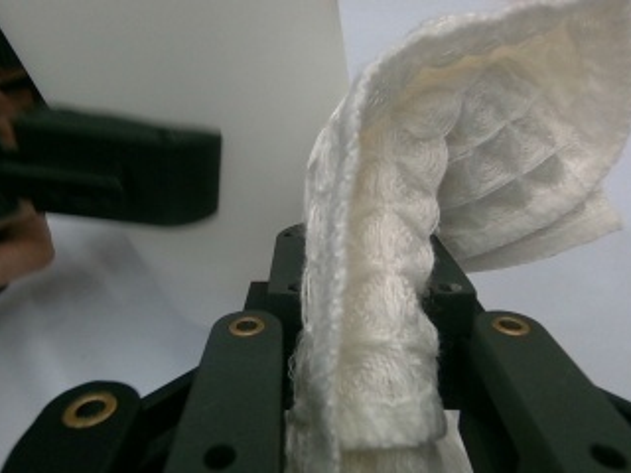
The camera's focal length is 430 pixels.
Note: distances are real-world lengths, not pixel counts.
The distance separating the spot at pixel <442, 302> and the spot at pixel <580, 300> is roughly 12 centimetres.
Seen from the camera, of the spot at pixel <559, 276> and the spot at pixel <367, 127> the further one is the spot at pixel <559, 276>.
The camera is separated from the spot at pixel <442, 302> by 8 centimetres.
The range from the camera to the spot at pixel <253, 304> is 8 centimetres.
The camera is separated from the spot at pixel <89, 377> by 18 centimetres.
